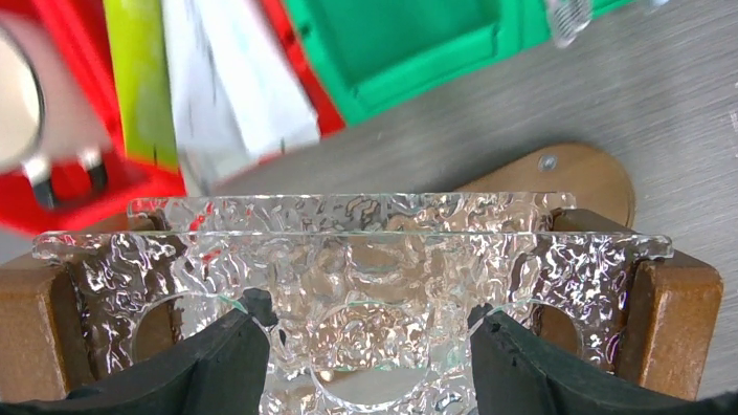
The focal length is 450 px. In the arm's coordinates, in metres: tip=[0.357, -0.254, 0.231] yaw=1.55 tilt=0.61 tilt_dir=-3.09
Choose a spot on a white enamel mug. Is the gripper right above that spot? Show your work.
White enamel mug: at (15, 121)
Spot straight below the gripper: (367, 308)
Gap right in the image ≈ -0.207 m
Gap up in the image ≈ 0.064 m
Image right, in the arm's axes = (cos(yaw), sin(yaw)) = (cos(1.55), sin(1.55)) = (0.021, 1.000)
Image up, in the arm's axes = (-sin(yaw), cos(yaw)) = (-1.000, 0.021)
Move = gap right · image right + gap up · image up = -0.207 · (0.021, 1.000) + 0.064 · (-1.000, 0.021) = (-0.068, -0.206) m
New position = tip + move = (0.357, -0.254) + (-0.068, -0.206) = (0.289, -0.460) m
Distance to move = √((-0.068)² + (-0.206)²) = 0.217 m
Lined up (within 0.02 m)? 0.217 ≥ 0.02, so no
